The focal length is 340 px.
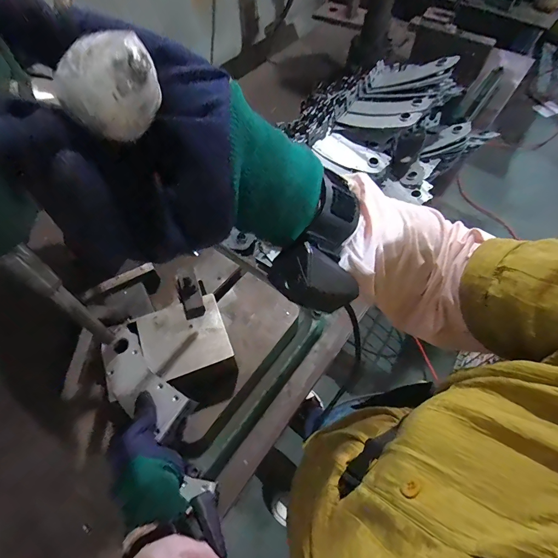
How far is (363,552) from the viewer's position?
213mm

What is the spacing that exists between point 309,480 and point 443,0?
186.5 centimetres

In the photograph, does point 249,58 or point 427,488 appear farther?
point 249,58

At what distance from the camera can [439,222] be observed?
0.291m

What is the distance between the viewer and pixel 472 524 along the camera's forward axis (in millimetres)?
181

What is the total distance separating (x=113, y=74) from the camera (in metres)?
0.138

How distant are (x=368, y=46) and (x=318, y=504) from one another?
45.98 inches

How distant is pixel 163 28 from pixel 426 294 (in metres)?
1.365

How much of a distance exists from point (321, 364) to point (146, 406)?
1.093ft

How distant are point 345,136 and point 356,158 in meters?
0.061

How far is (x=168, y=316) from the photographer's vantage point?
543mm

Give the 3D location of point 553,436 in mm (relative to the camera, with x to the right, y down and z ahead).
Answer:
(147, 84, 180)

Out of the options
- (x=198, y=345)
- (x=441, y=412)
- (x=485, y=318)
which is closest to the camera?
(x=441, y=412)

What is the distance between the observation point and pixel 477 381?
252 mm

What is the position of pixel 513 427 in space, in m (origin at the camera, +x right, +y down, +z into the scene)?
(0.137, 0.086, 0.195)

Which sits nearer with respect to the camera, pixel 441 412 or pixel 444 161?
pixel 441 412

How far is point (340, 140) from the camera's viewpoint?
30.97 inches

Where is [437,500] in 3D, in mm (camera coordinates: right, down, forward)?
(95, 133, 201)

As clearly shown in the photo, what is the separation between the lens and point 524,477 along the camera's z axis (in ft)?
0.603

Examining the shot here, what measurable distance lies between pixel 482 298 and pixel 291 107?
3.340 feet

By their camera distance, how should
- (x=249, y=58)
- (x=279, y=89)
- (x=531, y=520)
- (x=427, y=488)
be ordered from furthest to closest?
(x=249, y=58) → (x=279, y=89) → (x=427, y=488) → (x=531, y=520)

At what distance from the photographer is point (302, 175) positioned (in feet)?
0.665

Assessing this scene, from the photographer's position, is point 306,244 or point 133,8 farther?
point 133,8
